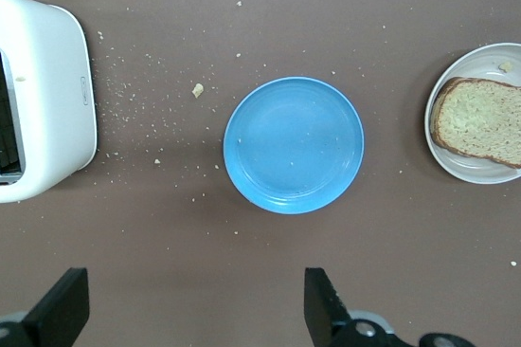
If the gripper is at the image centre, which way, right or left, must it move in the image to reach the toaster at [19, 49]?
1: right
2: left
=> 2: left
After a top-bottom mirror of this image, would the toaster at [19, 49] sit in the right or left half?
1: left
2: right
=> 1: left
